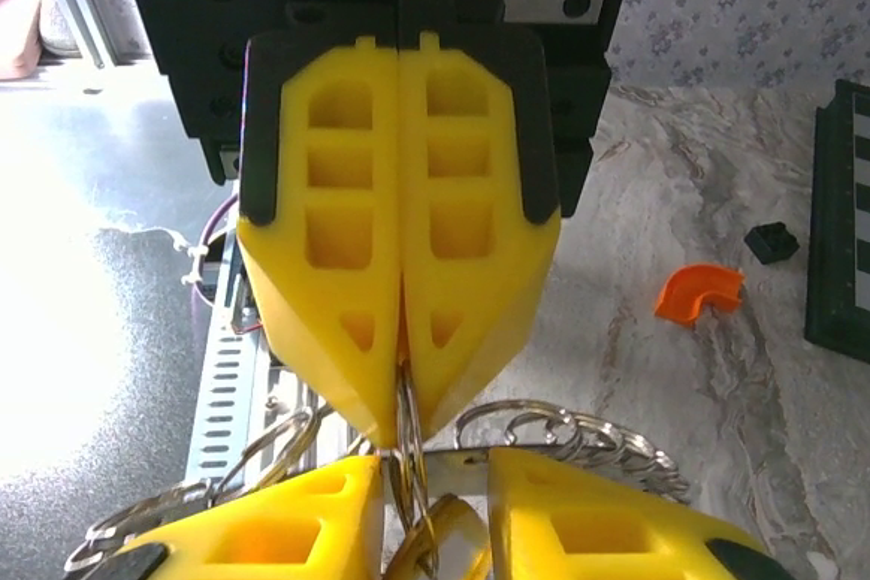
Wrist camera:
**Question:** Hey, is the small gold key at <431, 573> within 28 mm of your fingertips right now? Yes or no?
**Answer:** yes

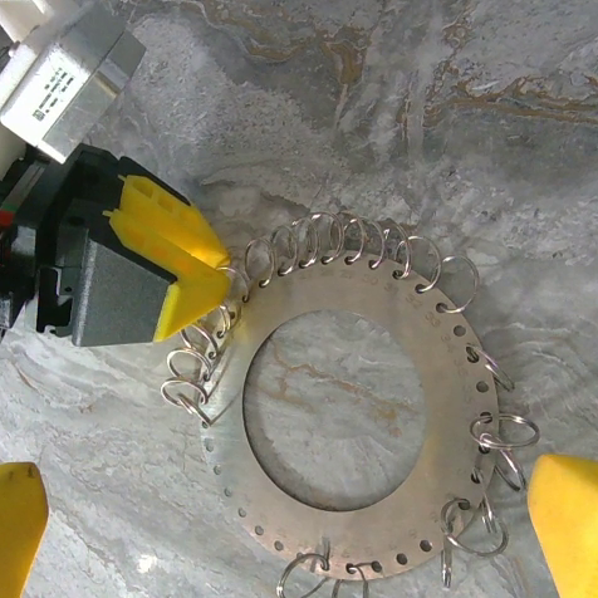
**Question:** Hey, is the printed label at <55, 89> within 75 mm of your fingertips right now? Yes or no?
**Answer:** no

